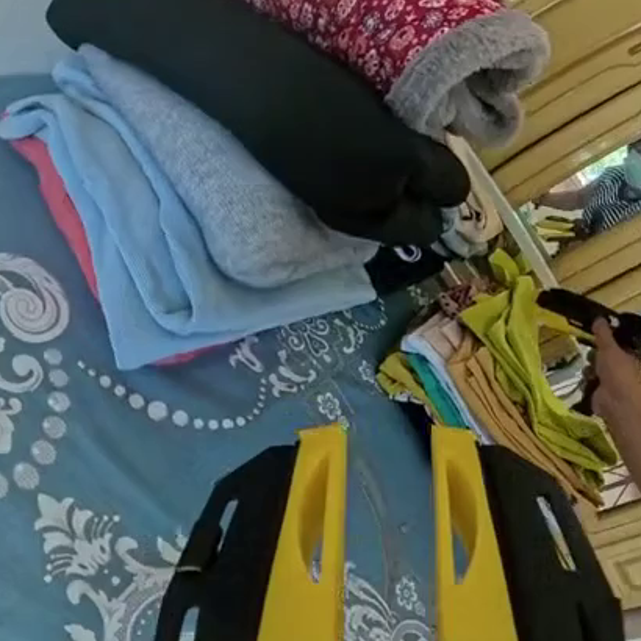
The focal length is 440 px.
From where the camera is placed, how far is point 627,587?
1188 millimetres

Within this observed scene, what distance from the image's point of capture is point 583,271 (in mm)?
1106

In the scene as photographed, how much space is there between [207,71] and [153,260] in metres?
0.163

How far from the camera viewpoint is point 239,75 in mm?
332

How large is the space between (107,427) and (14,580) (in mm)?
161

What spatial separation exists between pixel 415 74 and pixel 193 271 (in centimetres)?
22.5

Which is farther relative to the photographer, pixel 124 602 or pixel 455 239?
pixel 455 239

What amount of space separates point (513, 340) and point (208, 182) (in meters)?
0.532

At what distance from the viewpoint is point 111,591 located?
0.293 m

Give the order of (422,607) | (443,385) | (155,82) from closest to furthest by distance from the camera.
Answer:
1. (155,82)
2. (422,607)
3. (443,385)

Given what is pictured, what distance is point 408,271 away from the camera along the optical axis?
0.786 metres

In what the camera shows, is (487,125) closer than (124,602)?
No

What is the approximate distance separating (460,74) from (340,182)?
12.2cm

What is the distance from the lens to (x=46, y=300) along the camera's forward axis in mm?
409

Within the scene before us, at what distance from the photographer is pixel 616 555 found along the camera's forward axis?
3.853ft

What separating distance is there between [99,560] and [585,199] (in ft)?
4.267

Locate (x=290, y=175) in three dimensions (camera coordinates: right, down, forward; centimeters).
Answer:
(-2.6, -11.7, 35.6)

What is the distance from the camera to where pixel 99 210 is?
38.8cm

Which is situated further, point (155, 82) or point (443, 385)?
point (443, 385)

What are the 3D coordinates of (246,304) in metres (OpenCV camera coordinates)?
(-0.069, -0.017, 0.418)

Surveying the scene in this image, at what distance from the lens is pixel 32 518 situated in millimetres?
290

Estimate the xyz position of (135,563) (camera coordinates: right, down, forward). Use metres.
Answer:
(-0.167, 0.194, 0.322)

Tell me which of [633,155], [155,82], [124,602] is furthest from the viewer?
[633,155]
